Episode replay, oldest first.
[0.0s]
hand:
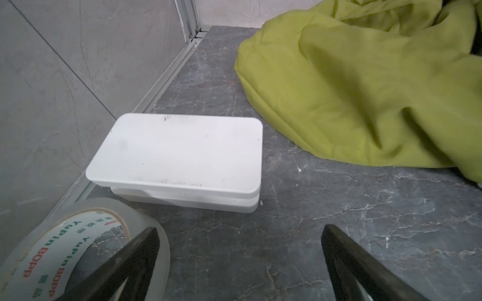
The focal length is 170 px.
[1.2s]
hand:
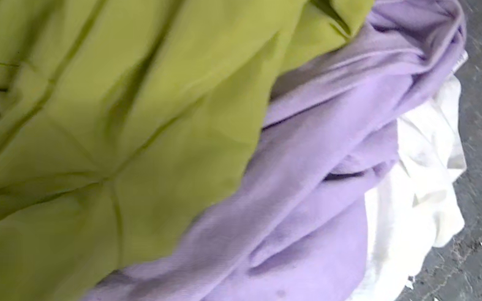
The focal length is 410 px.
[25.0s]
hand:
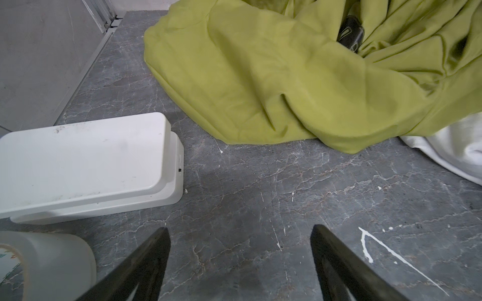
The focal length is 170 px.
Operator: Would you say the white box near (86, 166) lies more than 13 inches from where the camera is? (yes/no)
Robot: No.
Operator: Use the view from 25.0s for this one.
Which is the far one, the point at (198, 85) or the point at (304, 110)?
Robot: The point at (198, 85).
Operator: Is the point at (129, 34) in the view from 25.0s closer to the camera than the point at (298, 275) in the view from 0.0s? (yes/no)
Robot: No.
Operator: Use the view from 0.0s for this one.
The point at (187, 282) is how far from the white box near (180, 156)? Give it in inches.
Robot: About 3.7 inches.
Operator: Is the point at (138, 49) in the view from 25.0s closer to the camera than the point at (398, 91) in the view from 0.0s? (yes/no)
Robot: No.
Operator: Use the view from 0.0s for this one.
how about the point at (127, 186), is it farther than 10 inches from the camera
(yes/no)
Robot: No.
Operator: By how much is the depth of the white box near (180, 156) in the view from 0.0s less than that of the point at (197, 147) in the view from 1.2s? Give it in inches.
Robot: 1.8 inches.
